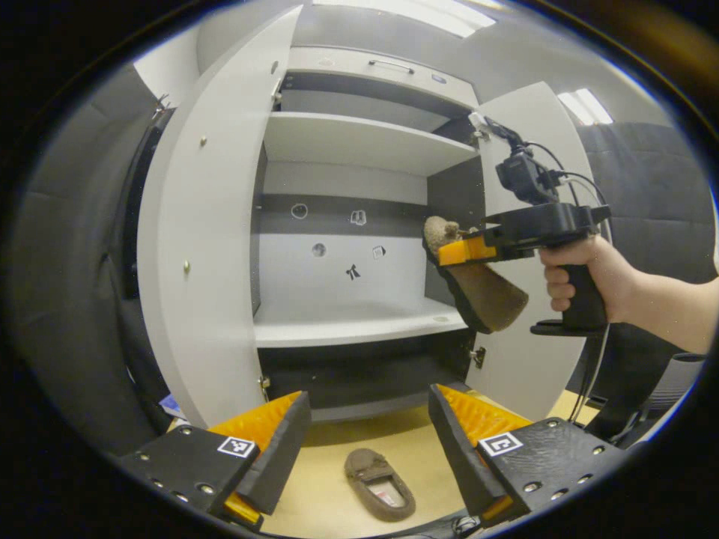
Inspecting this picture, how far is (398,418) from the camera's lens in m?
0.495

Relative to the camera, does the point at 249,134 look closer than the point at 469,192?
Yes

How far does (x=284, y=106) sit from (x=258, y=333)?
0.659 metres

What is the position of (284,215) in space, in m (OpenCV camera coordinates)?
(-0.186, -0.151, 0.559)

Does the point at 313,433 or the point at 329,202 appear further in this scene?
the point at 329,202

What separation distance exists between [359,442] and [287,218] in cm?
63.0

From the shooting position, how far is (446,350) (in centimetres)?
58.9

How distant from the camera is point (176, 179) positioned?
0.096 metres

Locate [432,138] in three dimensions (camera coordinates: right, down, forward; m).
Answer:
(0.159, -0.326, 0.435)

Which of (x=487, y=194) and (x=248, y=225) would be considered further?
(x=487, y=194)

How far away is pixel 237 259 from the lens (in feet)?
0.845

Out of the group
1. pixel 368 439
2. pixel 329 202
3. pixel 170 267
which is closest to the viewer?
pixel 170 267

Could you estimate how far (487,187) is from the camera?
17.89 inches

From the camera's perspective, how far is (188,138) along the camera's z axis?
0.302ft

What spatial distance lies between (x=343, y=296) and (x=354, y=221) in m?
0.227

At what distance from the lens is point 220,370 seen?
0.167 metres

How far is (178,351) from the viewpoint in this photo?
10.2cm

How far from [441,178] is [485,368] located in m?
0.577

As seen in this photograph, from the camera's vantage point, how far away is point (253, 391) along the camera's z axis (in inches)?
10.42

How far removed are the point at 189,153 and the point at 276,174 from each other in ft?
1.636

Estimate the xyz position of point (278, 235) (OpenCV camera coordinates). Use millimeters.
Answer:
(-200, -96, 561)

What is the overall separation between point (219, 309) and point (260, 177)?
1.359 ft

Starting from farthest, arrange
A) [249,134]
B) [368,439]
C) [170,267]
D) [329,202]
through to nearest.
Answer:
[329,202] → [368,439] → [249,134] → [170,267]
